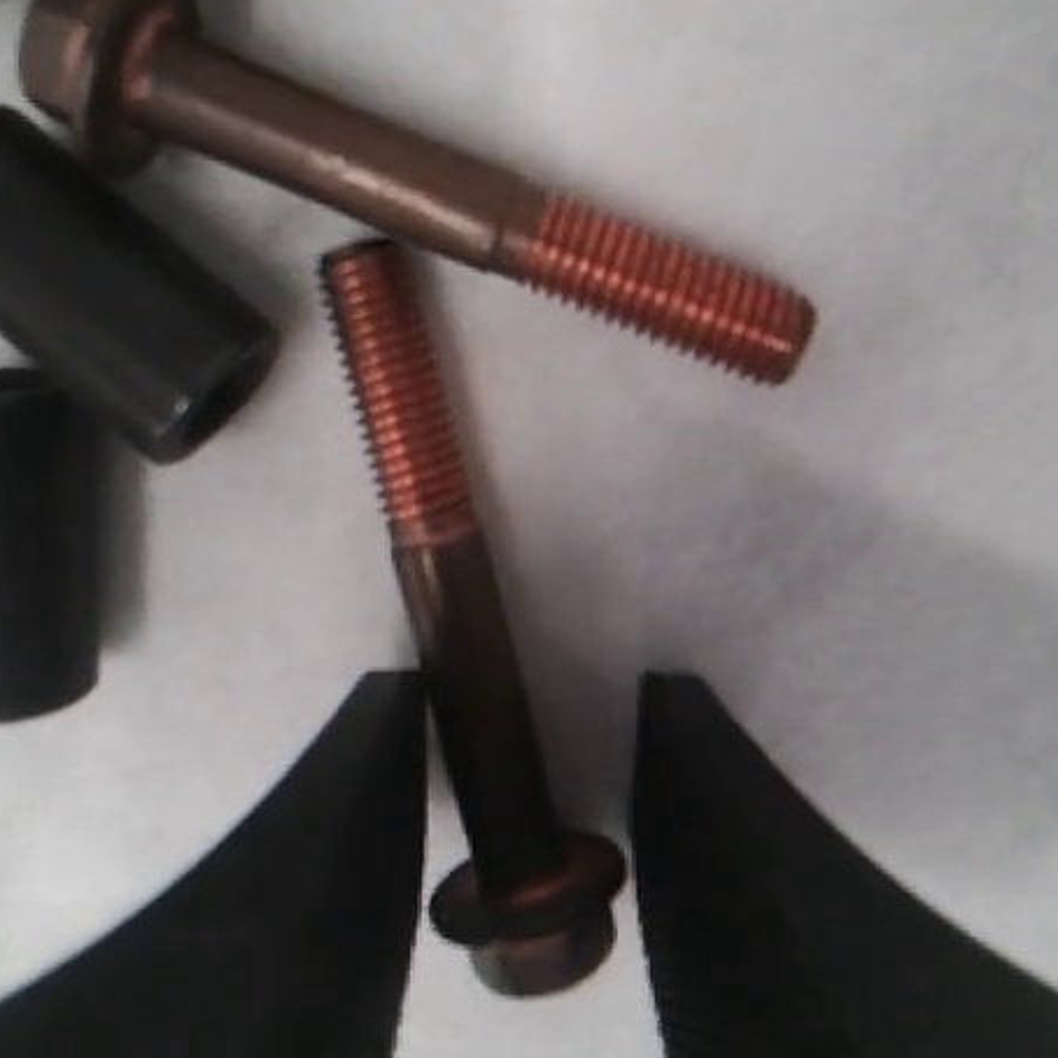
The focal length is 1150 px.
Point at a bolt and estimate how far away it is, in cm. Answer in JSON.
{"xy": [117, 66], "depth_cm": 10.1}
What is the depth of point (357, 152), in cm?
10.1
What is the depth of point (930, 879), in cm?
12.0
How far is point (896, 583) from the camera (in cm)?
11.3
